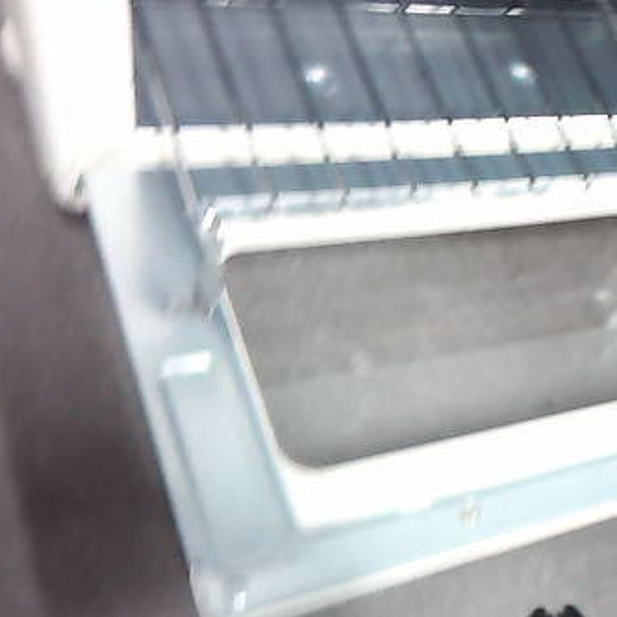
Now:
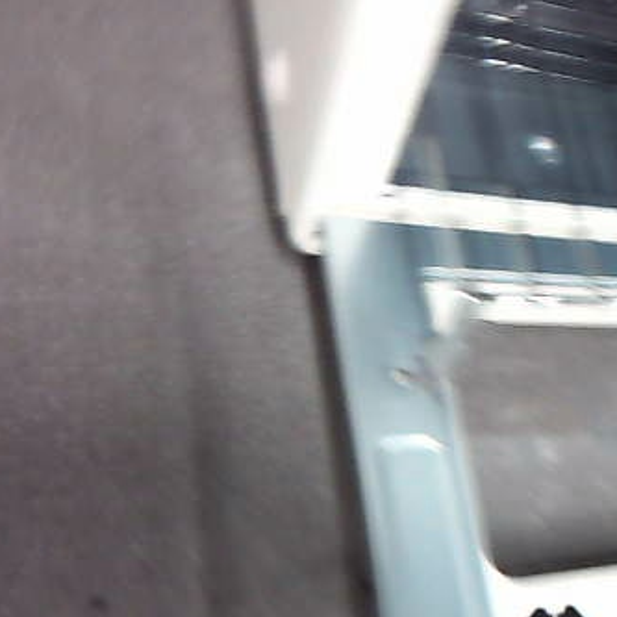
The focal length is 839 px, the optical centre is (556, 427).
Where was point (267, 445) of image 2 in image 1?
[73, 393]
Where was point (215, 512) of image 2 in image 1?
[29, 459]
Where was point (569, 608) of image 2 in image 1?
on the gripper
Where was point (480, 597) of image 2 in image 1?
[275, 491]
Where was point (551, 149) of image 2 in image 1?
[329, 77]
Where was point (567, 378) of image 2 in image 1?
[376, 293]
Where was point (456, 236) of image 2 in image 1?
[222, 169]
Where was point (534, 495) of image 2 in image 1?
[351, 403]
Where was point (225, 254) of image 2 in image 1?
[9, 225]
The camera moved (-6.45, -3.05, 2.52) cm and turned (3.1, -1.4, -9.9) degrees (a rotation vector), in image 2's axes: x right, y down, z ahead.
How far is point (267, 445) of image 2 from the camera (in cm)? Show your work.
In image 1: (73, 393)
Lens distortion: small
Corrected for the turn = (73, 393) rotated by (-3.1, 1.4, 9.9) degrees = (110, 359)
Disparity in x = 110 − 267 = -157 px
Pixels from centre = 110 − 556 = -446 px
Depth = (focal length × move right − pixels from centre × move ahead) ÷ disparity = (839 × (-6.45) − (-446) × 2.52) ÷ (-157) = (-5411.55 − (-1123.92)) ÷ (-157) = -4287.63 ÷ (-157) = 27.3 cm
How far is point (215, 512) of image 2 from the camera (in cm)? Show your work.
In image 1: (29, 459)
Lens distortion: small
Corrected for the turn = (29, 459) rotated by (-3.1, 1.4, 9.9) degrees = (55, 415)
Disparity in x = 55 − 215 = -160 px
Pixels from centre = 55 − 556 = -501 px
Depth = (focal length × move right − pixels from centre × move ahead) ÷ disparity = (839 × (-6.45) − (-501) × 2.52) ÷ (-160) = (-5411.55 − (-1262.52)) ÷ (-160) = -4149.03 ÷ (-160) = 25.9 cm
